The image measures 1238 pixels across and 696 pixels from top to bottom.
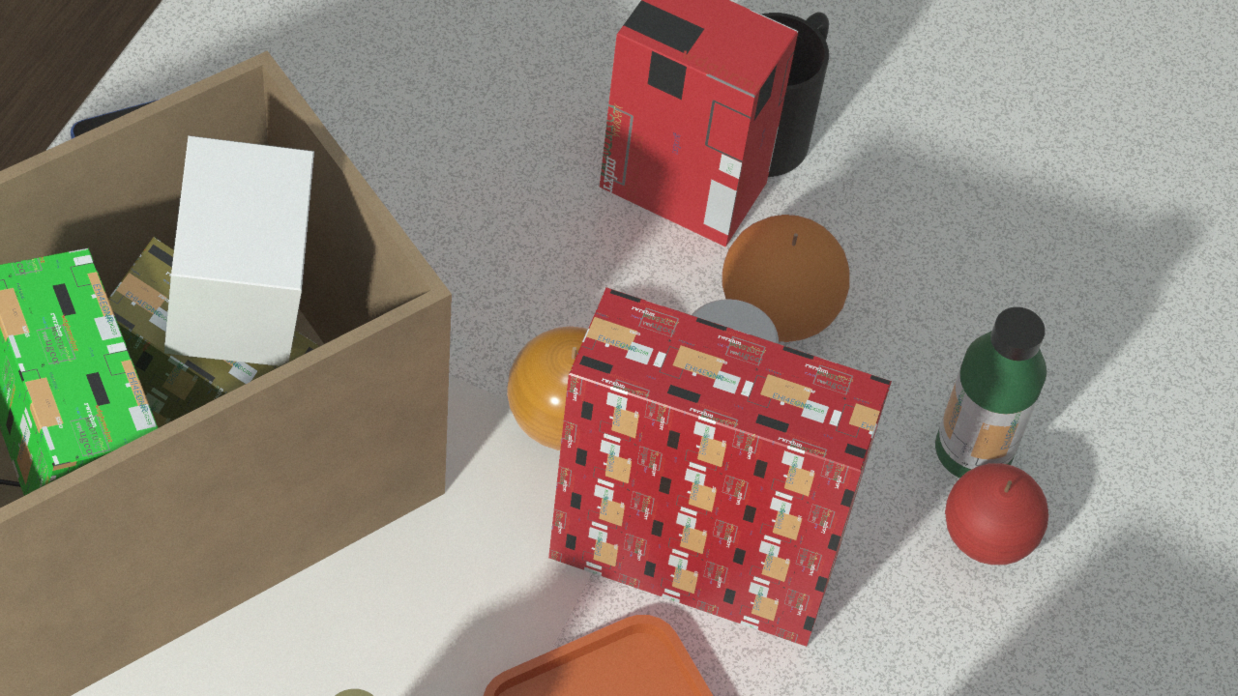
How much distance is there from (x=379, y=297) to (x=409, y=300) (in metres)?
0.050

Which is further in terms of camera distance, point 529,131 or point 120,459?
point 529,131

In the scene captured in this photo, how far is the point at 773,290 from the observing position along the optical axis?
1.574 m

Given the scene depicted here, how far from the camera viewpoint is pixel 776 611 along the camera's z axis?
148.8 centimetres

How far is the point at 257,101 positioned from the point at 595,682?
39.7cm

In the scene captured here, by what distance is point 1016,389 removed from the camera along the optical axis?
58.98 inches

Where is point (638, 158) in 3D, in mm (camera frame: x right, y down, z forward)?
(13, -125, 1641)

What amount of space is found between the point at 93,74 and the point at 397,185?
560 millimetres

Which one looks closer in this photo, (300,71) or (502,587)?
(502,587)

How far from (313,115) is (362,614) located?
30.3 centimetres

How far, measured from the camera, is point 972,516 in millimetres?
1513

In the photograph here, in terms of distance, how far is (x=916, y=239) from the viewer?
5.528 ft

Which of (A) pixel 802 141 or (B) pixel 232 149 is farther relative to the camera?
(A) pixel 802 141

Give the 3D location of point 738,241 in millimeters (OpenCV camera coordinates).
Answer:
(76, -68, 1600)

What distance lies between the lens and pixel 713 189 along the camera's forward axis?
1627 millimetres

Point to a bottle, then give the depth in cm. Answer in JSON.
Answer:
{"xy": [993, 393], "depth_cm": 150.1}

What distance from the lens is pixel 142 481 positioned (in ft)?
4.337

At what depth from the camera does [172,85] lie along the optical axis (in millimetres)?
1709
